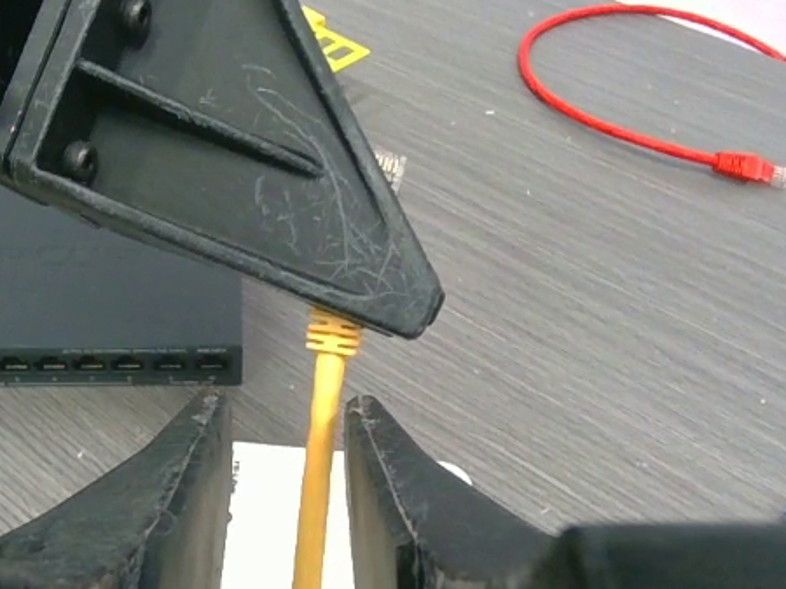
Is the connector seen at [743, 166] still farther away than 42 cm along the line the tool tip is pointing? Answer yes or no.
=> No.
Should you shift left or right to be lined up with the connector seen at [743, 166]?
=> right
